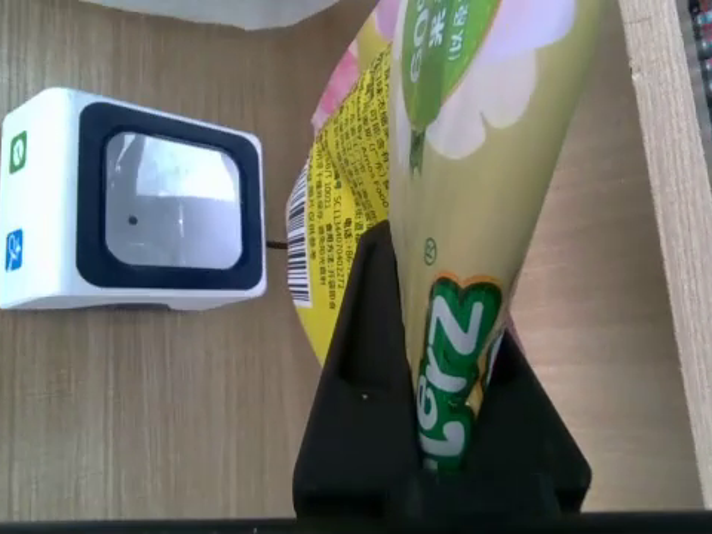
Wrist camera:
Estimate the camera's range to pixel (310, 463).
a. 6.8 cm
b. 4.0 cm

a

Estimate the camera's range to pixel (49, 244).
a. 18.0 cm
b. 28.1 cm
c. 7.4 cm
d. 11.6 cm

a

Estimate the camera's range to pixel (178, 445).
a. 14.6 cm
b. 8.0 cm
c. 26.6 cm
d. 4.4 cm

c

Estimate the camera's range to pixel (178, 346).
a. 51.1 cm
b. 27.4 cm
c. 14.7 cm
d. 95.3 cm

b

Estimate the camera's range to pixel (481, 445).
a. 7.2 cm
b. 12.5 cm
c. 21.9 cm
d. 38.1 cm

a

